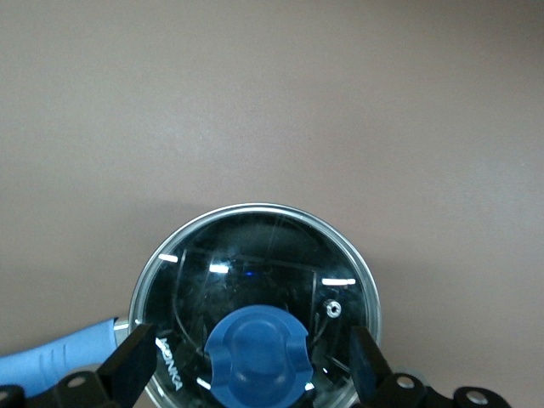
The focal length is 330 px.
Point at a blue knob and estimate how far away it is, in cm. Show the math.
Position in the image: (258, 356)
Opposite edges: (208, 356), (308, 356)
Size in pixels = 308 - 208 = 100 px
Real size ≈ 5.3 cm
Distance = focal length × real size / size in pixels = 330 × 5.3 / 100 = 17.5 cm
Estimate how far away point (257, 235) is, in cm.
21.1
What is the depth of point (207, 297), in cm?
20.5
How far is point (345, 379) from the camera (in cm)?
20.7
